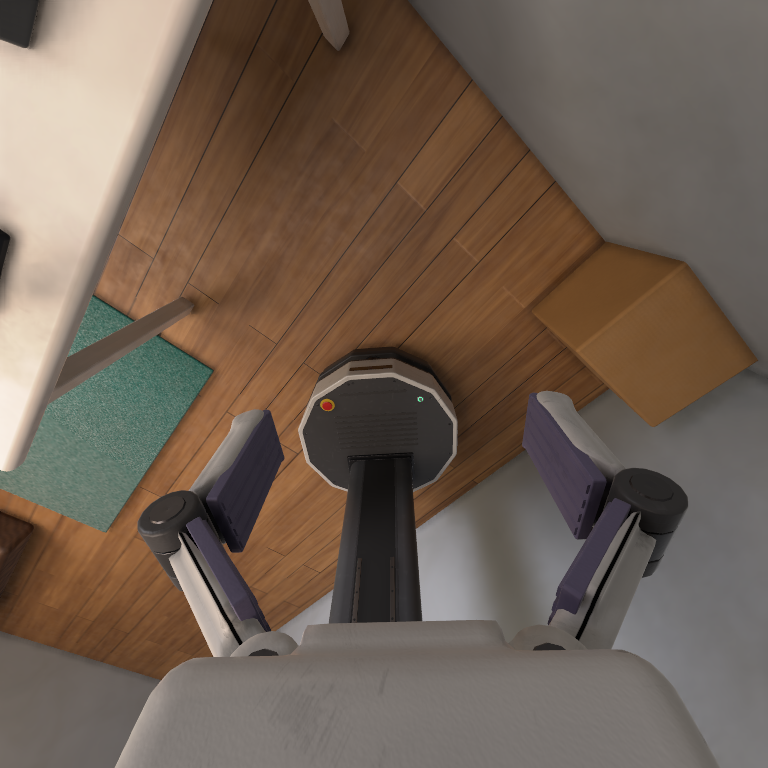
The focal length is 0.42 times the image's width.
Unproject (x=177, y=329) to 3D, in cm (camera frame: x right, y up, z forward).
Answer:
(-76.9, 20.3, 128.2)

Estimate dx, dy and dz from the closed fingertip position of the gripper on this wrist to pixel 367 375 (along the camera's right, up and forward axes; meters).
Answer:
(-0.058, 0.043, 0.944)

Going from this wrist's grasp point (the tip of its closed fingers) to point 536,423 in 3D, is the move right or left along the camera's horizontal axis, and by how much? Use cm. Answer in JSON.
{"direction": "right", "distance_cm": 4.8}

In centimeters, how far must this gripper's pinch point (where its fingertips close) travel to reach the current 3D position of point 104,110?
49.1

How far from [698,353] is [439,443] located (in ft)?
2.504

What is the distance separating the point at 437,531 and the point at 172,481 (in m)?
1.316

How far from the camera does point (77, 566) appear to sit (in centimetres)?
204.4

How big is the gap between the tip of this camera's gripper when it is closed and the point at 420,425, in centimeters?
104.9

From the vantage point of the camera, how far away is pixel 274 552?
194.5cm

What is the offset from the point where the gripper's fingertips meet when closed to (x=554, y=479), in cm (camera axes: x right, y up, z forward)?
(4.8, -1.4, -2.6)

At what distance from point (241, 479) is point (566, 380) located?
4.833 ft

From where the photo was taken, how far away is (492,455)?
5.126 ft

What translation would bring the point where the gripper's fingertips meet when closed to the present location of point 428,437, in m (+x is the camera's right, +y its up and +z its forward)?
(0.149, -0.169, 1.059)

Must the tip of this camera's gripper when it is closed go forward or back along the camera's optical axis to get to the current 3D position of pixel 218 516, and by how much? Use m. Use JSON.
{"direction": "back", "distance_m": 0.038}

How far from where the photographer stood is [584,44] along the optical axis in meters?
0.515

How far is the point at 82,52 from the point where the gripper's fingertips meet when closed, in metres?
0.510

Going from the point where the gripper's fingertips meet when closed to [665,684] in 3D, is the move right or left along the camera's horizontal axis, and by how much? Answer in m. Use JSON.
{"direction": "right", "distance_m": 0.029}

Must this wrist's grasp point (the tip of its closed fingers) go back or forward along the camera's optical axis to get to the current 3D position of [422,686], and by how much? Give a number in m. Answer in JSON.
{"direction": "back", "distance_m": 0.091}

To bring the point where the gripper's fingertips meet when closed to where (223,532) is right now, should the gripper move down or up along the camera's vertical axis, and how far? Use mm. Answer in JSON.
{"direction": "down", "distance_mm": 27}

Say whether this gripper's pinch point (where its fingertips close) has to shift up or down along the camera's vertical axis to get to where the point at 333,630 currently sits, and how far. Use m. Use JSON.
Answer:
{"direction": "down", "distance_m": 0.023}
